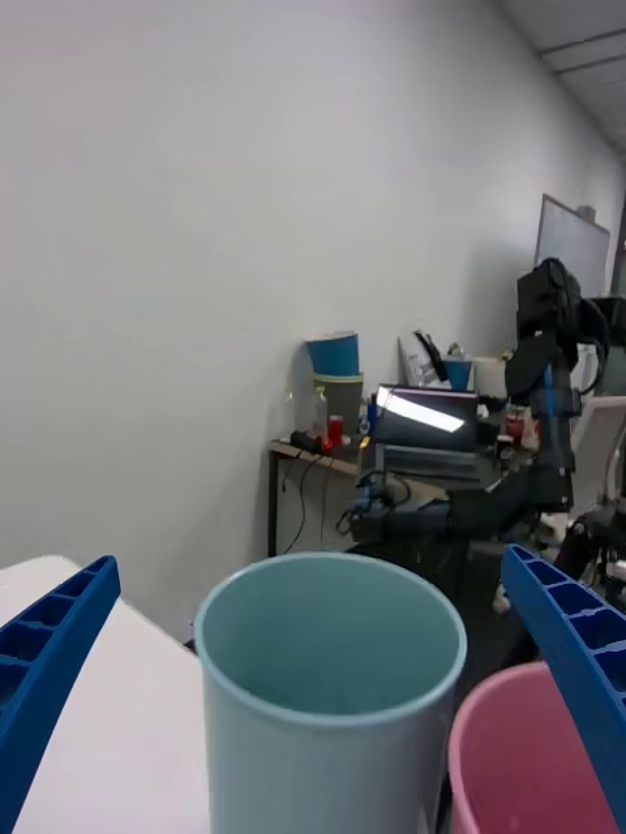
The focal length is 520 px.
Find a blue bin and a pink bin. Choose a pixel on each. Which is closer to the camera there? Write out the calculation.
Blue bin: pixel (325, 692), depth ≈ 40.8 cm
Pink bin: pixel (523, 757), depth ≈ 27.9 cm
Compare the depths: 27.9 < 40.8
Answer: pink bin
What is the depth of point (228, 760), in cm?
27.5
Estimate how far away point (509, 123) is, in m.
2.99
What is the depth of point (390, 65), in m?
2.08
